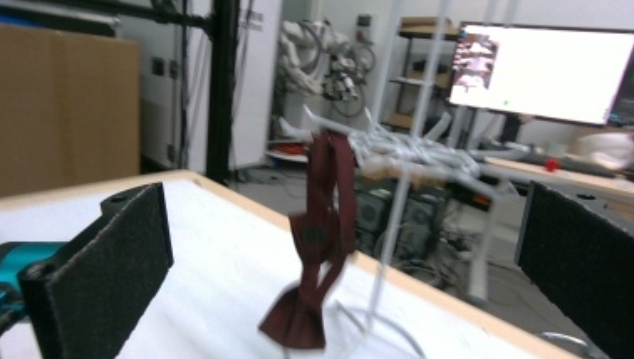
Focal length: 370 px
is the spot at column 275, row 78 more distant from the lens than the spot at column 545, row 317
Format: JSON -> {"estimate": true}
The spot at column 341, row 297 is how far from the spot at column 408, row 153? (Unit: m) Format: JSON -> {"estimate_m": 0.22}
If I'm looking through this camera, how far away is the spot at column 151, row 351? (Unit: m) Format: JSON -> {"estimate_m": 0.32}
